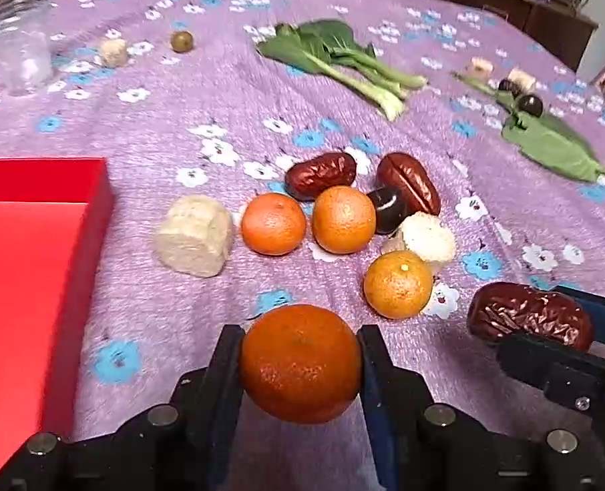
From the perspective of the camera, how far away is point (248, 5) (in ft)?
1.63

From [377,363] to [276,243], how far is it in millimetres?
113

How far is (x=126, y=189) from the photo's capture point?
237 millimetres

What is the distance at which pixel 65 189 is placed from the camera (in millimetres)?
211

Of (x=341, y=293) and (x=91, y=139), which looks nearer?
(x=341, y=293)

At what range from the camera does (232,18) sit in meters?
0.45

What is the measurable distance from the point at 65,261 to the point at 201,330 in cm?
8.7

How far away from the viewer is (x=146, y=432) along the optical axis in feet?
0.24

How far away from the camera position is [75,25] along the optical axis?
0.41 meters

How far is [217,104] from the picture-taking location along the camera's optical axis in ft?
1.01

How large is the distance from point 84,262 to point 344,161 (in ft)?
0.50

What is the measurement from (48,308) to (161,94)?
0.21m

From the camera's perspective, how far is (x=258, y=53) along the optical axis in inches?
15.02

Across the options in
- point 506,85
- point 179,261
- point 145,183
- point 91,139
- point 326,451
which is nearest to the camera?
point 326,451

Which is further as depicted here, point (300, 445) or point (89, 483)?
point (300, 445)

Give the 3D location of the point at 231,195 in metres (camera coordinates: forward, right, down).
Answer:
(0.240, -0.042, -0.029)

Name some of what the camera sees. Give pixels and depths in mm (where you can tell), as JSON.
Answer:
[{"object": "orange mandarin", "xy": [301, 362], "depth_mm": 102}, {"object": "dark plum", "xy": [390, 207], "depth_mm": 222}, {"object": "clear plastic cup", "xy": [19, 47]}, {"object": "green leaf", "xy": [553, 147], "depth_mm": 319}, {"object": "small green fruit", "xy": [183, 41], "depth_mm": 362}]

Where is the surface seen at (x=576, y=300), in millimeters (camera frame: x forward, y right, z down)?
(137, 110, 23)
